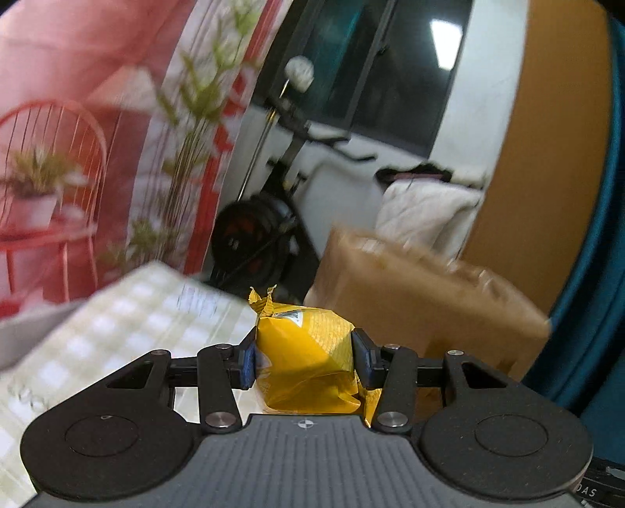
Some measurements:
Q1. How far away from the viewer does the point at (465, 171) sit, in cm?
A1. 86.9

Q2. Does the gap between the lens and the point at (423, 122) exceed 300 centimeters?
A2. Nope

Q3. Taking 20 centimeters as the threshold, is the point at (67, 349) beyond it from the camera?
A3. Yep

